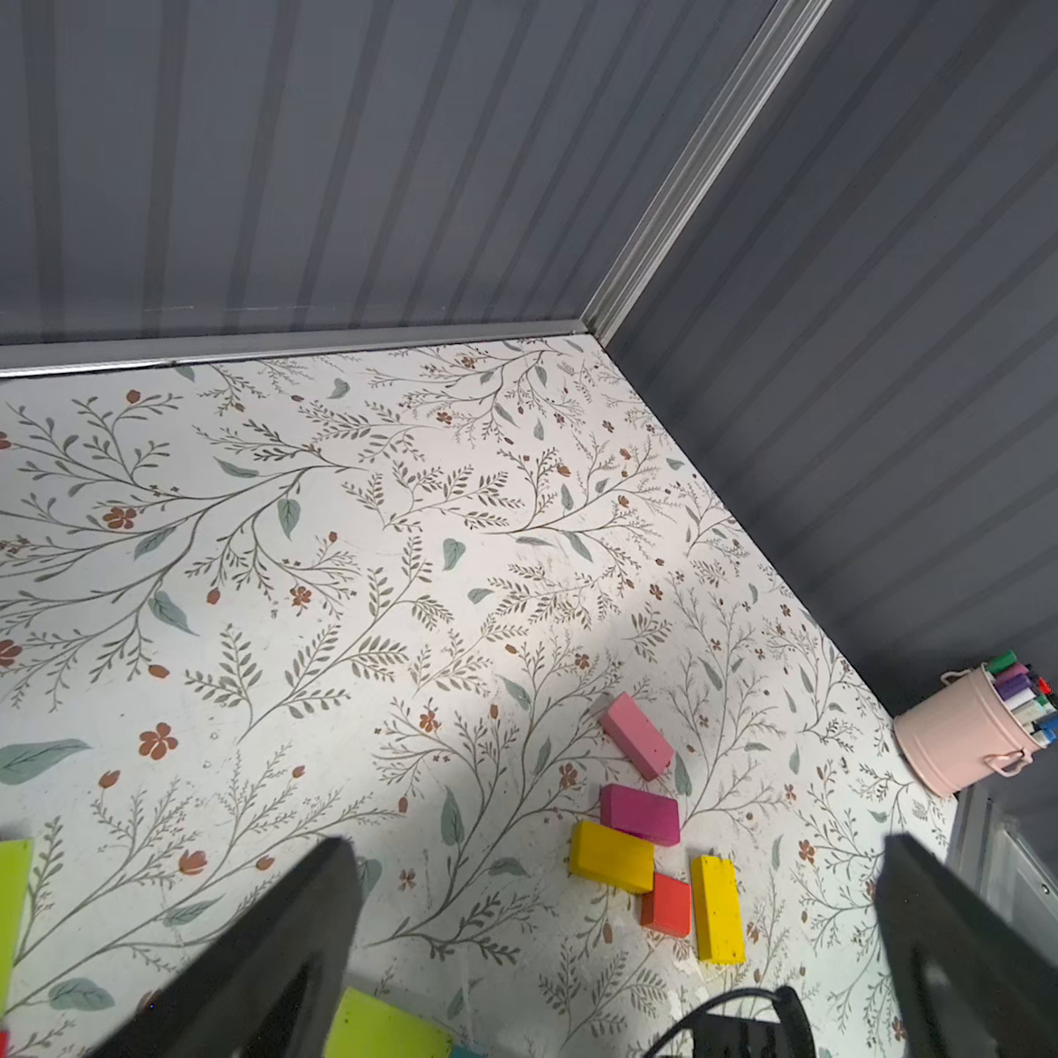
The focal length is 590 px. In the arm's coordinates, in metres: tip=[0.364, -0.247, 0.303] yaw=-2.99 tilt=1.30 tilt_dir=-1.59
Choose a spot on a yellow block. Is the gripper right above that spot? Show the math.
Yellow block: pixel (610, 857)
Where the gripper would land: (276, 1052)
Offset right in the image ≈ 0.167 m
Offset up in the image ≈ 0.101 m
Image right, in the arm's axes = (cos(yaw), sin(yaw)) = (cos(-2.99), sin(-2.99)) = (-0.989, -0.151)
Image up, in the arm's axes = (-sin(yaw), cos(yaw)) = (0.151, -0.989)
Move = offset right × image right + offset up × image up = 0.167 × (-0.989, -0.151) + 0.101 × (0.151, -0.989) = (-0.150, -0.125) m
Target = tip + move = (0.364, -0.247) + (-0.150, -0.125) = (0.214, -0.372) m
Length of the move = √((-0.150)² + (-0.125)²) = 0.195 m
Lined up (within 0.02 m)? 0.195 ≥ 0.02, so no
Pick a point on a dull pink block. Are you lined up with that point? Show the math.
Dull pink block: pixel (628, 725)
Where the gripper would land: (276, 1052)
Offset right in the image ≈ 0.181 m
Offset up in the image ≈ 0.192 m
Image right, in the arm's axes = (cos(yaw), sin(yaw)) = (cos(-2.99), sin(-2.99)) = (-0.989, -0.151)
Image up, in the arm's axes = (-sin(yaw), cos(yaw)) = (0.151, -0.989)
Move = offset right × image right + offset up × image up = 0.181 × (-0.989, -0.151) + 0.192 × (0.151, -0.989) = (-0.150, -0.217) m
Target = tip + move = (0.364, -0.247) + (-0.150, -0.217) = (0.214, -0.464) m
Length of the move = √((-0.150)² + (-0.217)²) = 0.264 m
Lined up (within 0.02 m)? 0.264 ≥ 0.02, so no
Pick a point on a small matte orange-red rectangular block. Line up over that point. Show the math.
Small matte orange-red rectangular block: pixel (663, 912)
Where the gripper would land: (276, 1052)
Offset right in the image ≈ 0.210 m
Offset up in the image ≈ 0.077 m
Image right, in the arm's axes = (cos(yaw), sin(yaw)) = (cos(-2.99), sin(-2.99)) = (-0.989, -0.151)
Image up, in the arm's axes = (-sin(yaw), cos(yaw)) = (0.151, -0.989)
Move = offset right × image right + offset up × image up = 0.210 × (-0.989, -0.151) + 0.077 × (0.151, -0.989) = (-0.196, -0.108) m
Target = tip + move = (0.364, -0.247) + (-0.196, -0.108) = (0.168, -0.355) m
Length of the move = √((-0.196)² + (-0.108)²) = 0.224 m
Lined up to begin with (within 0.02 m)? 0.224 ≥ 0.02, so no
